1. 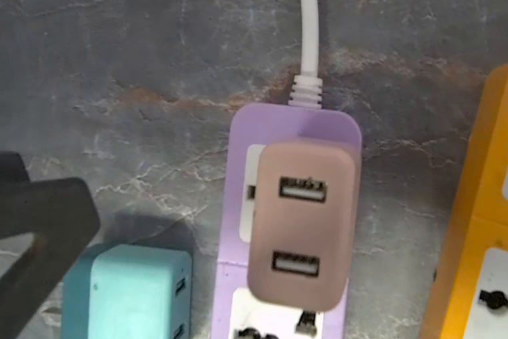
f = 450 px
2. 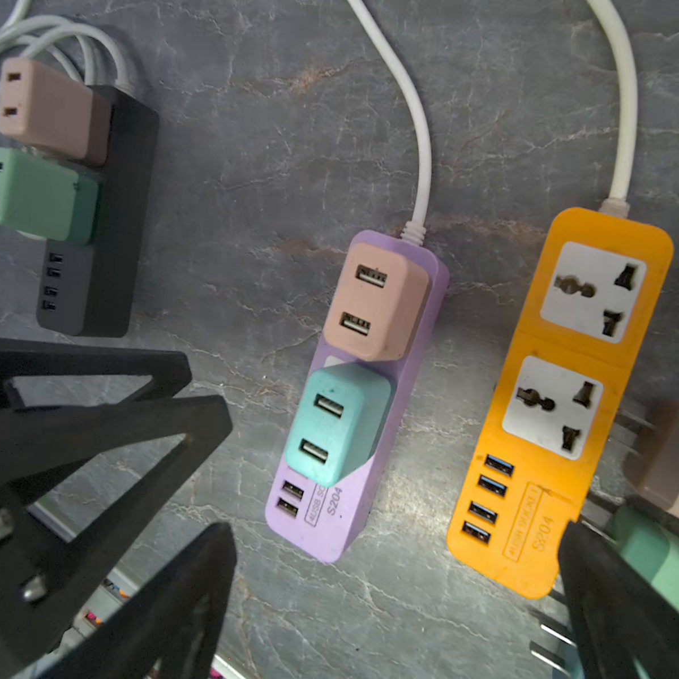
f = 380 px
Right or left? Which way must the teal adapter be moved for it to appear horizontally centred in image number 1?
Right.
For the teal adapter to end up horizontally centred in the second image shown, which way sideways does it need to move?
Right.
